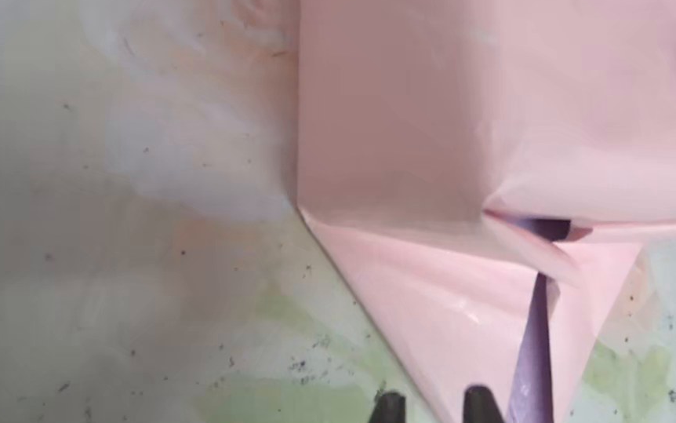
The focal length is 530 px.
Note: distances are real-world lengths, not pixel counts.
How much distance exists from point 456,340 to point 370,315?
0.028 m

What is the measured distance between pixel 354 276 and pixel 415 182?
6.4 cm

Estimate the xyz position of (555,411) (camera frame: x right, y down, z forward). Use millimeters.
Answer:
(71, 60, 172)

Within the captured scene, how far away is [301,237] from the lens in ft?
0.481

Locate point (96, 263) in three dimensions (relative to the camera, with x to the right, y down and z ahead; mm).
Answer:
(-50, 9, 130)

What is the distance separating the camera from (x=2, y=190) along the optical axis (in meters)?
0.125

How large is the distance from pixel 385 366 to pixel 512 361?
4.4 centimetres

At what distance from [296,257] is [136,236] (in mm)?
37

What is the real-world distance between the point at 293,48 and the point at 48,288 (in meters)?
0.077

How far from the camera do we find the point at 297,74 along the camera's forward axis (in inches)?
5.91

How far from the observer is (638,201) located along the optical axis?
92 mm

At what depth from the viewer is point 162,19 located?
0.454 feet

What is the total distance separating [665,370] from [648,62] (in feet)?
0.487

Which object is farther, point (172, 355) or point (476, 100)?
point (172, 355)

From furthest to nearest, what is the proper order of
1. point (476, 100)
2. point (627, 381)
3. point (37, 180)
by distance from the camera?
point (627, 381) → point (37, 180) → point (476, 100)

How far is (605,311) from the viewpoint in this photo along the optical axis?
0.185 m

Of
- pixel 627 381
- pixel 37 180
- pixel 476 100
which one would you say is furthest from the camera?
pixel 627 381

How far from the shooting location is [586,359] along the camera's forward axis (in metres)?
0.179

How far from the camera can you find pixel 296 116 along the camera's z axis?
0.489 ft

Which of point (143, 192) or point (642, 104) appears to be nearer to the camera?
point (642, 104)

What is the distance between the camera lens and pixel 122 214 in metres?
0.132

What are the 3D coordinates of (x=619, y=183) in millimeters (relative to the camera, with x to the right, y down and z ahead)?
(50, -4, 86)

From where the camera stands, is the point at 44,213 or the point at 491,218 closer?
the point at 491,218
